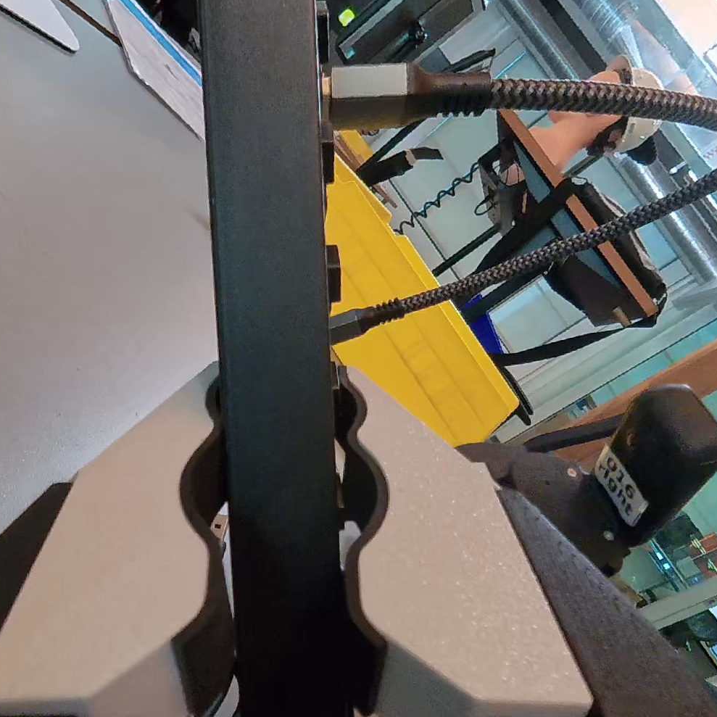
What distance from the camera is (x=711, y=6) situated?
4643 millimetres

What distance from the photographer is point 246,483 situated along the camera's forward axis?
3.96 inches

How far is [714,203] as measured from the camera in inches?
217.01

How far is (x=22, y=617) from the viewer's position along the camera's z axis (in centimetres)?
6.4

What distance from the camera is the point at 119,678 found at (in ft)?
0.192

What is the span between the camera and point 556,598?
0.076m

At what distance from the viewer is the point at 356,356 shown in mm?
547

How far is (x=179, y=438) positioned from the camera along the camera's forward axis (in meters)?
0.101

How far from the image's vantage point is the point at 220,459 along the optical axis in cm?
10.5
